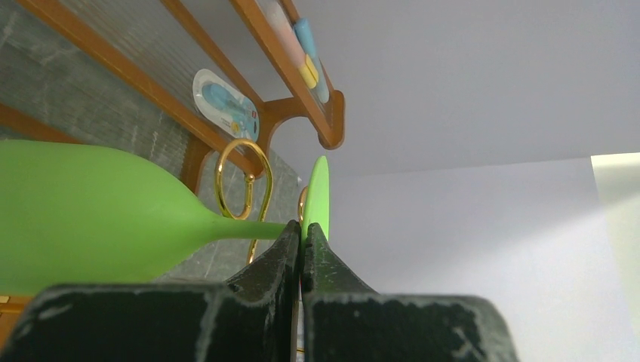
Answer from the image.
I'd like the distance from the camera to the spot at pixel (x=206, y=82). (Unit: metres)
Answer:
0.440m
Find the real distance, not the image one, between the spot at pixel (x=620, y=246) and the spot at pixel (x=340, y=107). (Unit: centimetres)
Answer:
90.2cm
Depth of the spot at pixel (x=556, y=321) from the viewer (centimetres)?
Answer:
80.8cm
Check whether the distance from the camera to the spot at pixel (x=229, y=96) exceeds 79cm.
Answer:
Nope
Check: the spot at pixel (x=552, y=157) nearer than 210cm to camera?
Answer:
Yep
